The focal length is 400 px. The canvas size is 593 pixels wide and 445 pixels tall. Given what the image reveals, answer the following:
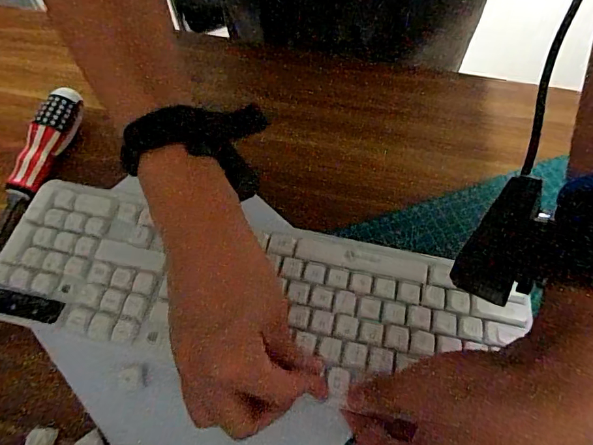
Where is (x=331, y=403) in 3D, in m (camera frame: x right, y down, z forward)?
(0.024, 0.124, 0.271)

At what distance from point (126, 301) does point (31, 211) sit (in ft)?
0.43

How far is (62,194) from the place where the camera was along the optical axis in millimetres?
357

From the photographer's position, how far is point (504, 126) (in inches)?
15.01

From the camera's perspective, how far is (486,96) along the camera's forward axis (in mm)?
403

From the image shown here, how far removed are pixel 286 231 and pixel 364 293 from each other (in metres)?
0.08

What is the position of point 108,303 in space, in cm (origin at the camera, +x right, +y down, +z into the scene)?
(-14.8, 6.4, 31.4)

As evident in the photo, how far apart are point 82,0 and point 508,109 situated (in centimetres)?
38.5

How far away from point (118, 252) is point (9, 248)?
0.10 meters

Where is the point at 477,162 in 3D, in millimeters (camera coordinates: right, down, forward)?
(173, -57, 378)

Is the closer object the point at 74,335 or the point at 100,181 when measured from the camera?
the point at 74,335

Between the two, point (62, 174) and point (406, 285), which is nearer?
point (406, 285)

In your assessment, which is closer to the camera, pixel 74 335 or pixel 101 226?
pixel 74 335

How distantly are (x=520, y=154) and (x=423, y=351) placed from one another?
8.08 inches

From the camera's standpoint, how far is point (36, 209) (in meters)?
0.35

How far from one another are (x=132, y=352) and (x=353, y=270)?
18.1 centimetres

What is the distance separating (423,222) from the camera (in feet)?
1.16

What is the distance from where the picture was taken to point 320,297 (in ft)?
1.02

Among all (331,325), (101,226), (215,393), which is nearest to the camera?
(215,393)

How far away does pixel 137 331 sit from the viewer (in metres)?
0.30

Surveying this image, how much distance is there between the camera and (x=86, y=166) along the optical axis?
1.284ft

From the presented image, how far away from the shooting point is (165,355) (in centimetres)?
30.5

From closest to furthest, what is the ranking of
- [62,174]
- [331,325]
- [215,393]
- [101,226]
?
[215,393] < [331,325] < [101,226] < [62,174]
